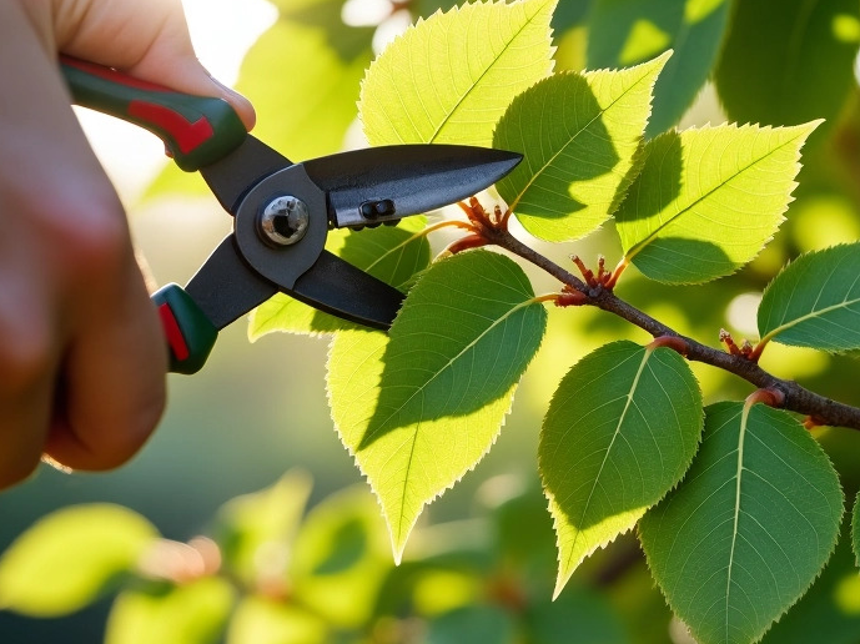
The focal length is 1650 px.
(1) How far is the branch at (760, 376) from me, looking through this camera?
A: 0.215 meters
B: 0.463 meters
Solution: B
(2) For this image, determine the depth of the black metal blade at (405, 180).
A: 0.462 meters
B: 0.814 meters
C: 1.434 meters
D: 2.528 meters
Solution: A
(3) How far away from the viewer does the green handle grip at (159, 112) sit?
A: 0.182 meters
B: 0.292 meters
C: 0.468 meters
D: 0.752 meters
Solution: C
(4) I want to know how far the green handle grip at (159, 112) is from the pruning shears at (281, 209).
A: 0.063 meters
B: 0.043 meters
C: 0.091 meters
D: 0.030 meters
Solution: B
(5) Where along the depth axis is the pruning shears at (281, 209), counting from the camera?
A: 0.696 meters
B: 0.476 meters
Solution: B
